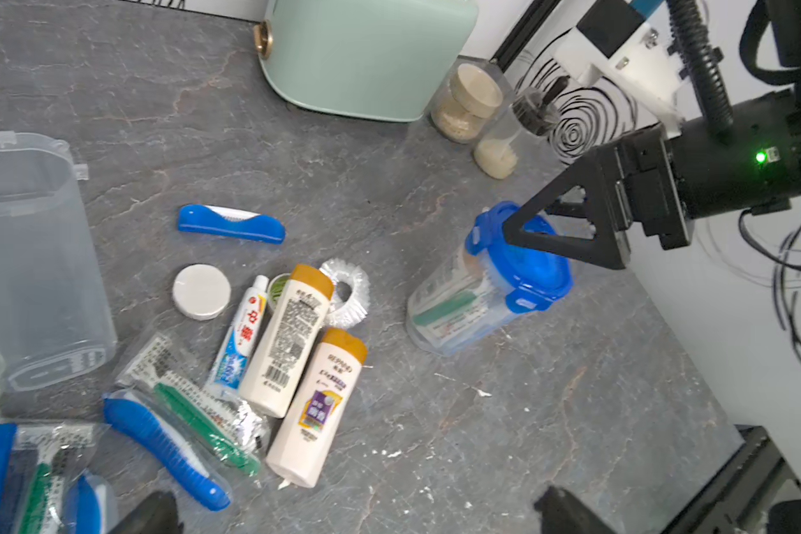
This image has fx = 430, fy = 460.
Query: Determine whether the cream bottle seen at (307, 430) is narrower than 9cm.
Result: Yes.
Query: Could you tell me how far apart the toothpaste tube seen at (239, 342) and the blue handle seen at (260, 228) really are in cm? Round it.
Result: Approx. 11cm.
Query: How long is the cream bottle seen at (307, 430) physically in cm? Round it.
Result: Approx. 12cm.
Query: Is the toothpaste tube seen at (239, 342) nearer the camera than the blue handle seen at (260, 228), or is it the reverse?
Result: The toothpaste tube.
